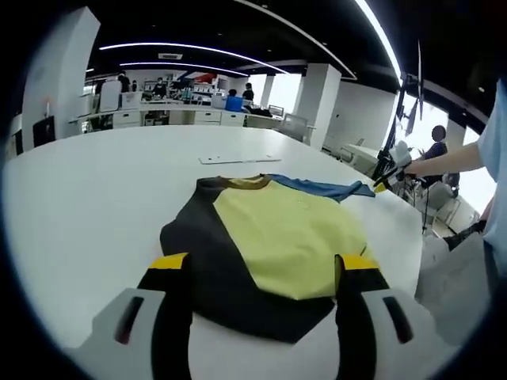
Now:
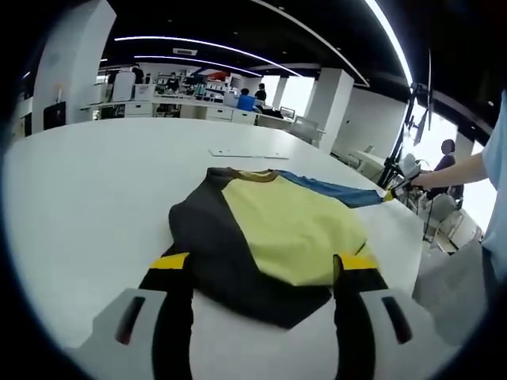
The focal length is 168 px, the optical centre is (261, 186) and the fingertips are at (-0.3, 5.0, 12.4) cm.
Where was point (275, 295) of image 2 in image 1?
[275, 312]
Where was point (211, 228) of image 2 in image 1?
[204, 245]
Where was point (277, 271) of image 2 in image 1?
[277, 287]
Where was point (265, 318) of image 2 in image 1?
[265, 335]
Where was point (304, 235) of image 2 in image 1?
[302, 245]
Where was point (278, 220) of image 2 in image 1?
[274, 230]
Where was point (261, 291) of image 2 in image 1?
[260, 308]
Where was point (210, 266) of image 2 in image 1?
[206, 285]
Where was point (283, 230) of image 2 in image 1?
[279, 241]
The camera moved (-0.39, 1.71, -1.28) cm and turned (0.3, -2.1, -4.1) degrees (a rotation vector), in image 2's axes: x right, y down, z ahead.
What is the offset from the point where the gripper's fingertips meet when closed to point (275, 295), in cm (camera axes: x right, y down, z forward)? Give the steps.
In image 1: (275, 312)
Lens distortion: too large to triangulate
Depth by eye ≈ 15.2 cm
Right of the camera ≈ 1.5 cm
Down from the camera ≈ 11.8 cm
From the fingertips = (right, down, depth) − fingertips = (1.5, 11.8, 15.2) − (-0.3, 5.0, 12.4) = (1.8, 6.8, 2.8) cm
Between the fingers? no
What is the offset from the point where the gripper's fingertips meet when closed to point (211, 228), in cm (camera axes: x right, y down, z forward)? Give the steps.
In image 1: (204, 245)
Lens distortion: too large to triangulate
Depth by eye ≈ 20.1 cm
Right of the camera ≈ -6.3 cm
Down from the camera ≈ 5.3 cm
From the fingertips = (right, down, depth) − fingertips = (-6.3, 5.3, 20.1) − (-0.3, 5.0, 12.4) = (-6.0, 0.3, 7.7) cm
Between the fingers? no
